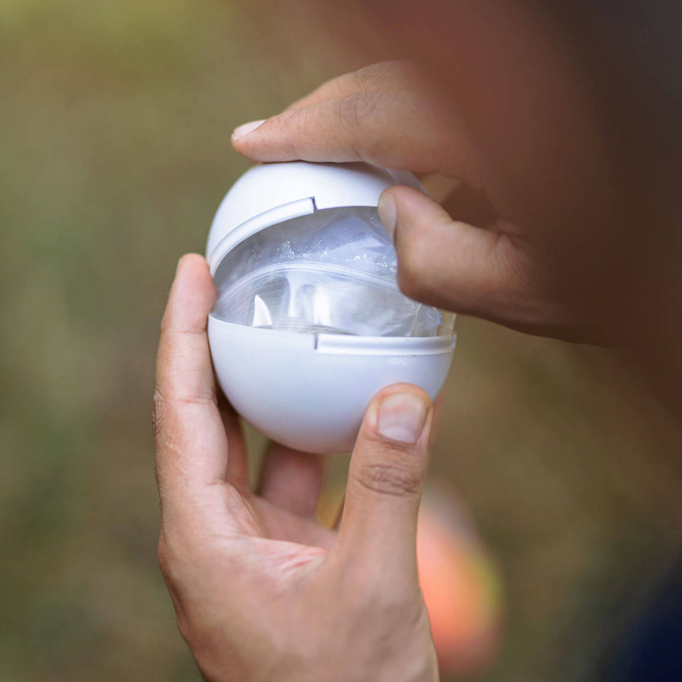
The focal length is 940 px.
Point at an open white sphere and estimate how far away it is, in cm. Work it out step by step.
Location: (315, 303)
Endpoints: (290, 163), (340, 452)
Size in the image = √((340 - 290)² + (452 - 163)²) = 293 px
Actual size ≈ 8.8 cm
Distance from the camera = focal length · actual size / size in the image = 940 · 8.8 / 293 = 28.2 cm
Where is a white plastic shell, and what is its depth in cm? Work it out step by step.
Location: (309, 362)
Endpoints: (286, 163), (330, 452)
Size in the image = √((330 - 286)² + (452 - 163)²) = 292 px
Actual size ≈ 8.8 cm
Distance from the camera = focal length · actual size / size in the image = 940 · 8.8 / 292 = 28.3 cm
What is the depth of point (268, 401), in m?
0.286
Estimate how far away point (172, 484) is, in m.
0.294
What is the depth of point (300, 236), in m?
0.286
